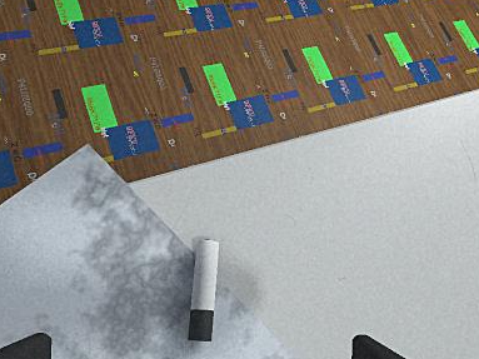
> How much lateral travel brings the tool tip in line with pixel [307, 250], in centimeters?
4.6 centimeters right
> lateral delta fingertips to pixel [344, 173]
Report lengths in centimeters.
7.2 centimeters right
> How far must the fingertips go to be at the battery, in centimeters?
6.1 centimeters
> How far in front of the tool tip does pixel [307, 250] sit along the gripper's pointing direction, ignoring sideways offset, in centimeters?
9.3 centimeters
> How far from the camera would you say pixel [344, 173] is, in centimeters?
24.5 centimeters
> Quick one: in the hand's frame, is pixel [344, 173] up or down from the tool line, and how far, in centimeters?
5.2 centimeters up
